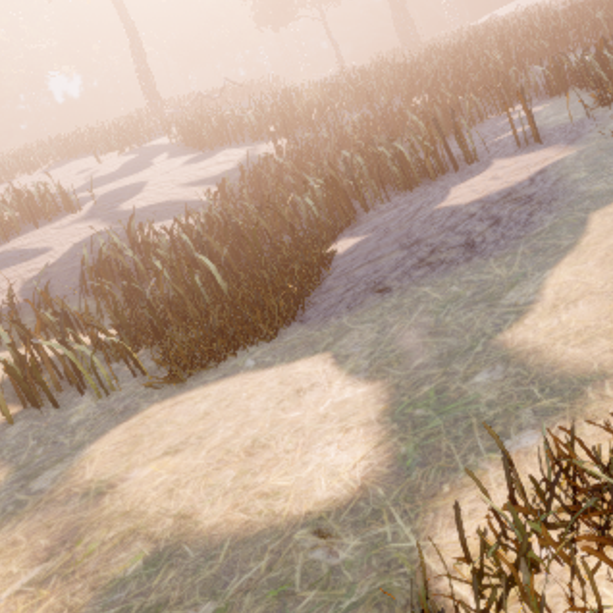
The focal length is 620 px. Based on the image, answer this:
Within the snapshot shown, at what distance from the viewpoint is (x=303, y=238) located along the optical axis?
35.7ft

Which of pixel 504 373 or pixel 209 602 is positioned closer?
pixel 209 602

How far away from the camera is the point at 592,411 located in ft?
12.5

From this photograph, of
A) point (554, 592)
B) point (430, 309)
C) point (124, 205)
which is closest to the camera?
point (554, 592)

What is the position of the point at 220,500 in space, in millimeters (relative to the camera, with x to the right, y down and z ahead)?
(-599, 1352, 4870)

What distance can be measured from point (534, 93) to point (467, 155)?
657cm

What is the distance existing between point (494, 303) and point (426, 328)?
0.68m

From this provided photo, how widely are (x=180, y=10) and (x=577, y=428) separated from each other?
6280cm

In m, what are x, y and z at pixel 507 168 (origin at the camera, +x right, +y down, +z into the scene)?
(3.58, -2.45, 10.44)

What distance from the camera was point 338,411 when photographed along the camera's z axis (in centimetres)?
526

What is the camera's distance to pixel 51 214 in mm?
20785

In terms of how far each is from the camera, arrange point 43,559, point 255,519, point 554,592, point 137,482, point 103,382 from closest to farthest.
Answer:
point 554,592, point 255,519, point 43,559, point 137,482, point 103,382

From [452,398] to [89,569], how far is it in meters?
2.82

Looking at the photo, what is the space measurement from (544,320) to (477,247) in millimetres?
2479

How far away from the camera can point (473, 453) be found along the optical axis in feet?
13.1

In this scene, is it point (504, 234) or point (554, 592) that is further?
point (504, 234)

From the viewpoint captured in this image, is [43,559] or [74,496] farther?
[74,496]

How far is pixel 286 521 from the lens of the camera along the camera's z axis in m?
4.27

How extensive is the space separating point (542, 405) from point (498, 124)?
43.1 ft

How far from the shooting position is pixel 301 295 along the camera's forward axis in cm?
764

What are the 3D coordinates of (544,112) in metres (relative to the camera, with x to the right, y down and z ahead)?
(5.85, -4.74, 14.14)

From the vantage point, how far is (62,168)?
99.8 ft

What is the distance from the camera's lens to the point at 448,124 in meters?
17.1
